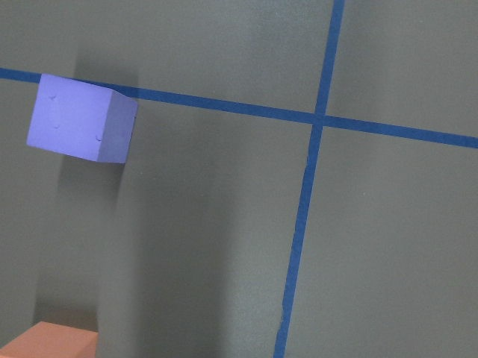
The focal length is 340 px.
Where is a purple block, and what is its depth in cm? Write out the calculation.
Position in the image: (82, 118)
Edges: (74, 157), (91, 83)
Size in the image = sqrt((91 - 74)**2 + (157 - 83)**2) = 76 px
True size ~ 6.0 cm
Depth = focal length * true size / size in the image = 340 * 6.0 / 76 = 26.8 cm
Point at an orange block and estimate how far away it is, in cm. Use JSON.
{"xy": [49, 341], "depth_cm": 31.1}
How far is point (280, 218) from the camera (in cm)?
32.9
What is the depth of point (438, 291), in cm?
32.4
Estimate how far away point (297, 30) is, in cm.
32.4
